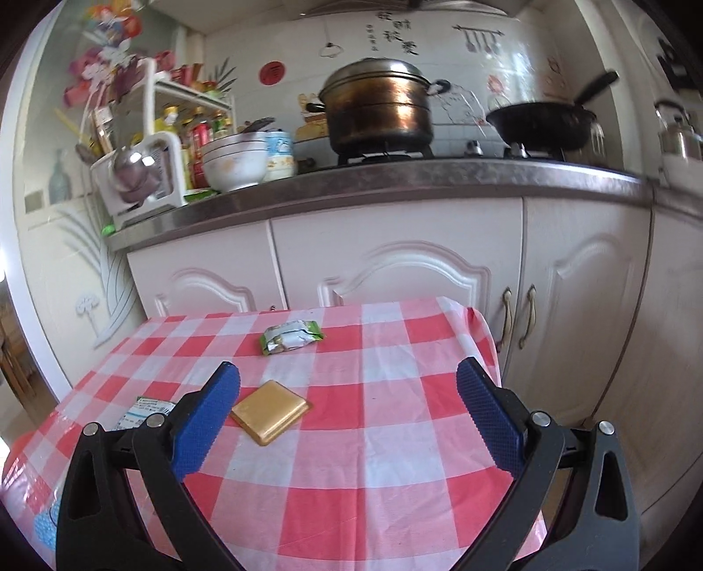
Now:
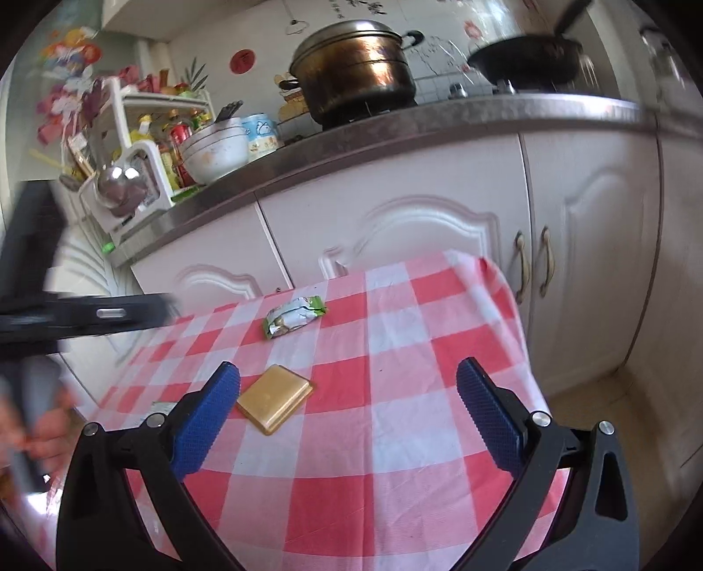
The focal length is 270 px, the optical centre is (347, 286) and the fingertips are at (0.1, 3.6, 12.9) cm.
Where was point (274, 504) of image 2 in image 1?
[268, 510]
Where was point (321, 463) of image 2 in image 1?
[316, 475]
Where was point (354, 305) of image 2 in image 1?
[350, 336]
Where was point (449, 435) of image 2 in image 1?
[434, 459]
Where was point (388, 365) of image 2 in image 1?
[380, 395]
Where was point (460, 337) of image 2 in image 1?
[446, 377]
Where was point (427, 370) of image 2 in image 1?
[416, 403]
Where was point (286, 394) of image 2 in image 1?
[282, 409]
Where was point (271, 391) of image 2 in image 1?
[267, 405]
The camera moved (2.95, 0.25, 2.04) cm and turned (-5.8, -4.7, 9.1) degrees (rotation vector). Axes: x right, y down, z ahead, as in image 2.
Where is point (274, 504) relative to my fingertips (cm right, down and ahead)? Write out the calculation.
In image 1: (268, 510)
Lens distortion: too large to triangulate
Estimated depth: about 13.0 cm
Right of the camera: about -4.8 cm
Down from the camera: about 14.4 cm
Offset = (right, down, depth) - fingertips = (-4.8, 14.4, 13.0) - (0.1, 3.6, 12.9) = (-4.9, 10.8, 0.1) cm
Would closing now pinch that exact spot? no
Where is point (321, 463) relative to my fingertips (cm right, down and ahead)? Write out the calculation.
In image 1: (316, 475)
Lens distortion: too large to triangulate
Estimated depth: about 15.4 cm
Right of the camera: about -1.8 cm
Down from the camera: about 12.0 cm
Offset = (right, down, depth) - fingertips = (-1.8, 12.0, 15.4) - (0.1, 3.6, 12.9) = (-1.9, 8.4, 2.5) cm
Would closing now pinch that exact spot? no
